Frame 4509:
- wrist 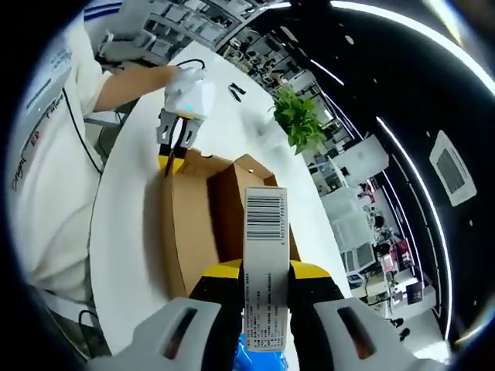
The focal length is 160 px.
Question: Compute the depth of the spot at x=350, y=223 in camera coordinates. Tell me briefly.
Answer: Estimated at 1053mm.

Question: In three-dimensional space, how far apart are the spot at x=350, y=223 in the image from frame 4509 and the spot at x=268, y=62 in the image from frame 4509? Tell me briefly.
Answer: I get 5848mm.

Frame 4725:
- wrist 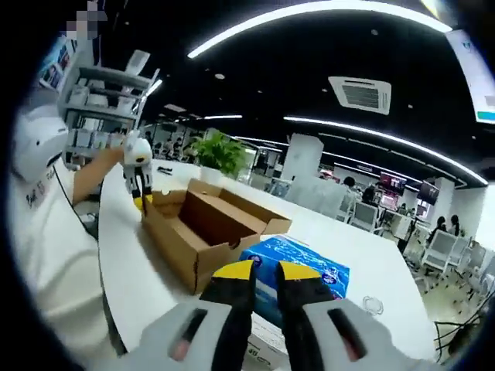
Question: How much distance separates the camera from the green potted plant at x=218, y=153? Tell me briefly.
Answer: It's about 903mm away.

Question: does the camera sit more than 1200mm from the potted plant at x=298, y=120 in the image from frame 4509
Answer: No

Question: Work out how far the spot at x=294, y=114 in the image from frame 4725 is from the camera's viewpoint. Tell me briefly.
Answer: The camera is 4030mm from the spot at x=294, y=114 in the image from frame 4725.

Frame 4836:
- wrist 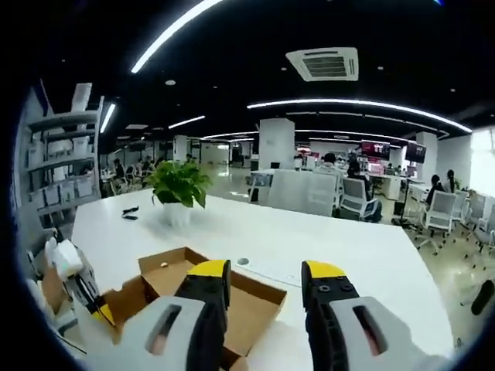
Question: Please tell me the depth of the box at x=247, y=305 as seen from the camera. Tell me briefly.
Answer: Approximately 264mm.

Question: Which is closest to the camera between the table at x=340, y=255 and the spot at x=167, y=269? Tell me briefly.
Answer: The spot at x=167, y=269, it seems.

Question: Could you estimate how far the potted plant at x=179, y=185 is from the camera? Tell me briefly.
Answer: Depth: 687mm.

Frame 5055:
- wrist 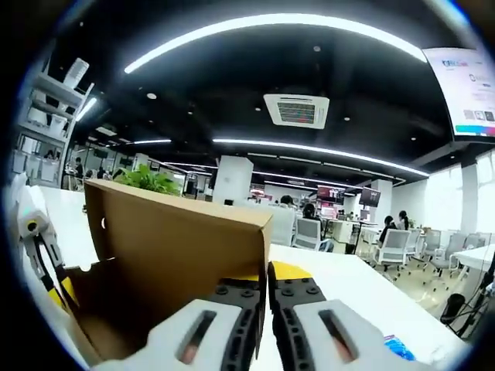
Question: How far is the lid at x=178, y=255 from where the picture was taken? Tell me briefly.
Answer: I'd estimate 123mm.

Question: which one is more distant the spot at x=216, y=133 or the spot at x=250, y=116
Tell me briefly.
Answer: My answer is the spot at x=216, y=133.

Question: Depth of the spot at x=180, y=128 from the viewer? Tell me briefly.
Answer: 3771mm, roughly.

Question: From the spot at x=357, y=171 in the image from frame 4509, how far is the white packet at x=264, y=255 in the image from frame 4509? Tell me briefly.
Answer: About 5946mm.

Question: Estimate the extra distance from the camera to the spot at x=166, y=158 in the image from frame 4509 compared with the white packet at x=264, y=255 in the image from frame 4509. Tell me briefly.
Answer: About 172mm.

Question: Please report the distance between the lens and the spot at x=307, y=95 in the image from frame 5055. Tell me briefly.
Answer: That's 1925mm.

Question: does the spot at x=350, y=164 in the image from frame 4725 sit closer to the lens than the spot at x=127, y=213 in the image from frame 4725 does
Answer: No

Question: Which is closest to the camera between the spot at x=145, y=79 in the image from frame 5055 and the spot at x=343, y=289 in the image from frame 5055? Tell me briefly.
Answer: That would be the spot at x=343, y=289 in the image from frame 5055.

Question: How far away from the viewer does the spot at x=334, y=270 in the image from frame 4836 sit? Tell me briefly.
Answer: Close to 82mm.

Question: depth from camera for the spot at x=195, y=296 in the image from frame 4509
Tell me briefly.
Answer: The camera is 60mm from the spot at x=195, y=296 in the image from frame 4509.

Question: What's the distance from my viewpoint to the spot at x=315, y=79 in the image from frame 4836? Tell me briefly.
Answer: Its depth is about 2237mm.

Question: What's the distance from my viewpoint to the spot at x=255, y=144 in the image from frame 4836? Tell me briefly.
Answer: I'd estimate 5323mm.

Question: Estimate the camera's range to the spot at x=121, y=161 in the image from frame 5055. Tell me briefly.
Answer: Maybe 4215mm.

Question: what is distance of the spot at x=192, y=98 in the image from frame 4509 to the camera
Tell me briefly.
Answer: I'd estimate 197mm.

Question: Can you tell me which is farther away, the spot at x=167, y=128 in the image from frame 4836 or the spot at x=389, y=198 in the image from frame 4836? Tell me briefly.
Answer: The spot at x=167, y=128 in the image from frame 4836 is the farther one.

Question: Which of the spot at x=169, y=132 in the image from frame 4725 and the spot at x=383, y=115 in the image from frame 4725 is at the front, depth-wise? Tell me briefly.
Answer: the spot at x=383, y=115 in the image from frame 4725

